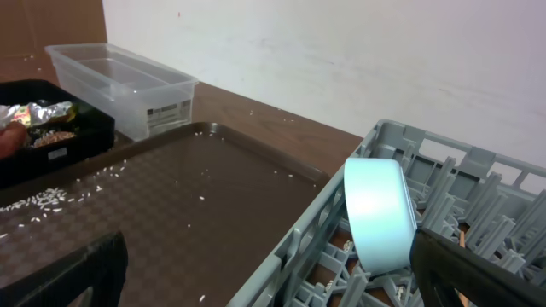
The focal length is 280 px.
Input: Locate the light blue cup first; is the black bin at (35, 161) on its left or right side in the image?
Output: Left.
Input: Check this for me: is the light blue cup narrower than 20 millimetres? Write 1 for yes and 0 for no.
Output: 0
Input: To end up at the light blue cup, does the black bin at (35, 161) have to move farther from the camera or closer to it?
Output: Closer.
